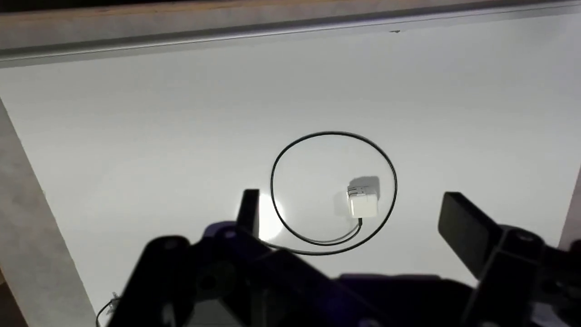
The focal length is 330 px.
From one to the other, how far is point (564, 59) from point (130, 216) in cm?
73.0

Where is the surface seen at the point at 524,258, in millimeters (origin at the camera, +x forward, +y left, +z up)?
(97, -68, -27)

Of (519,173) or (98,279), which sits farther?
(98,279)

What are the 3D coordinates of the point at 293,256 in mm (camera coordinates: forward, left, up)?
(96, 0, -26)

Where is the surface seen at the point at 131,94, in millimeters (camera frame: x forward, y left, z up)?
(514, 247, 109)

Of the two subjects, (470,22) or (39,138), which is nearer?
(470,22)

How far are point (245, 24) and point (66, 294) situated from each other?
2.145 ft

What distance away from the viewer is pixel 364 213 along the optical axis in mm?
547

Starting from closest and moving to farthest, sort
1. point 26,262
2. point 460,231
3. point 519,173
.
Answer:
point 460,231 → point 519,173 → point 26,262

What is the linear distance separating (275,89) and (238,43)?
84 millimetres

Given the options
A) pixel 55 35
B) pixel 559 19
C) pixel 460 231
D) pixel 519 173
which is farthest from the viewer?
pixel 519 173

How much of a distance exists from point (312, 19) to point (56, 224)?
0.584m

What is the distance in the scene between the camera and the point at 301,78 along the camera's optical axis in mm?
492

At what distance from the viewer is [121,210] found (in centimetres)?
59.9

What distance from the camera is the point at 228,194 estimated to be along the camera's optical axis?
574 millimetres

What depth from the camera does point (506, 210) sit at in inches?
22.31

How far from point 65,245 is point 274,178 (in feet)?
1.428

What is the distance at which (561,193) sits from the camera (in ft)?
1.801

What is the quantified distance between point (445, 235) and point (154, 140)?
492mm

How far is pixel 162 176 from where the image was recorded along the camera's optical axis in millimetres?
567

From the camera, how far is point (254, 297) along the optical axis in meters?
0.097

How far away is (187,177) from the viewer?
565 mm

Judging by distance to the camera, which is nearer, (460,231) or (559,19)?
(460,231)
